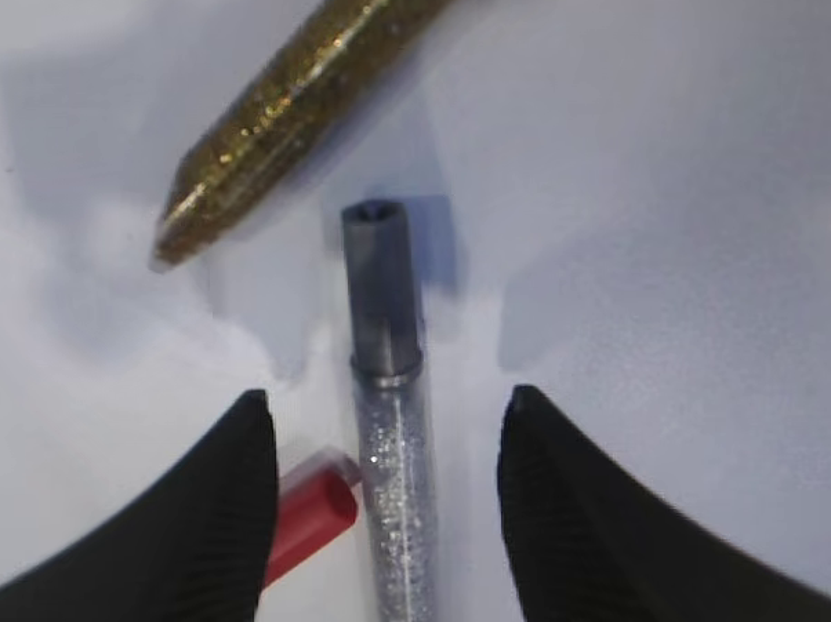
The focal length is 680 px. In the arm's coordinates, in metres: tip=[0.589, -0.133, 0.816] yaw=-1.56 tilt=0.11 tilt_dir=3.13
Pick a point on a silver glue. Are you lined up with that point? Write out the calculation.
Silver glue: at (392, 443)
Going straight down, the gripper lands at: (385, 393)
Error right in the picture ≈ 0.001 m
Error up in the picture ≈ -0.012 m
Picture right, in the arm's axes = (cos(yaw), sin(yaw)) = (cos(-1.56), sin(-1.56)) = (0.011, -1.000)
Picture up, in the arm's axes = (-sin(yaw), cos(yaw)) = (1.000, 0.011)
Move = error right · picture right + error up · picture up = 0.001 · (0.011, -1.000) + (-0.012) · (1.000, 0.011) = (-0.012, -0.001) m
New position = tip + move = (0.589, -0.133) + (-0.012, -0.001) = (0.577, -0.134) m
Distance to move = √((-0.012)² + (-0.001)²) = 0.012 m
Lined up (within 0.02 m)? 0.012 < 0.02, so yes
